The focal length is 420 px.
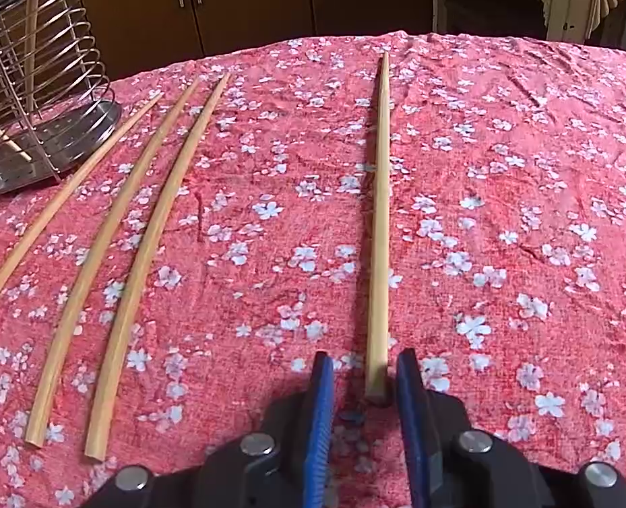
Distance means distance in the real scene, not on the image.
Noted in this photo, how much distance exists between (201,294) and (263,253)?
1.13 inches

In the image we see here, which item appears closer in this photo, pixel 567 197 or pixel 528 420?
pixel 528 420

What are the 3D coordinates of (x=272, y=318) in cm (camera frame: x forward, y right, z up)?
(14.0, -1.4, -2.2)

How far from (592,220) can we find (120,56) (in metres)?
1.419

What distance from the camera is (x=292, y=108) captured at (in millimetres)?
237

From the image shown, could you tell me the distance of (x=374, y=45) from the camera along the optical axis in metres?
0.294

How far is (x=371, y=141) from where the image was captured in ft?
0.673

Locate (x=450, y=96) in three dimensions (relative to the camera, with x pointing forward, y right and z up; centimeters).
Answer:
(23.4, 8.3, 9.9)

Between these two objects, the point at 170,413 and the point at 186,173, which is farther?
the point at 186,173

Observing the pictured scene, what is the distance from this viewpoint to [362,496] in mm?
98

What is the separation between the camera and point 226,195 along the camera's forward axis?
18.8cm

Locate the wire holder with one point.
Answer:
(10,96)

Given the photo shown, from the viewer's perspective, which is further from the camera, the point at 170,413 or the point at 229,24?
the point at 229,24

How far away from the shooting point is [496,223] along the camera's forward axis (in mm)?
157

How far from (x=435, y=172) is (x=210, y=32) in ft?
4.061

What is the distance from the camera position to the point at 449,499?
2.48 inches

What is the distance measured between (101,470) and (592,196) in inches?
9.08

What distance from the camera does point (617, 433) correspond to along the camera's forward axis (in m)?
0.093
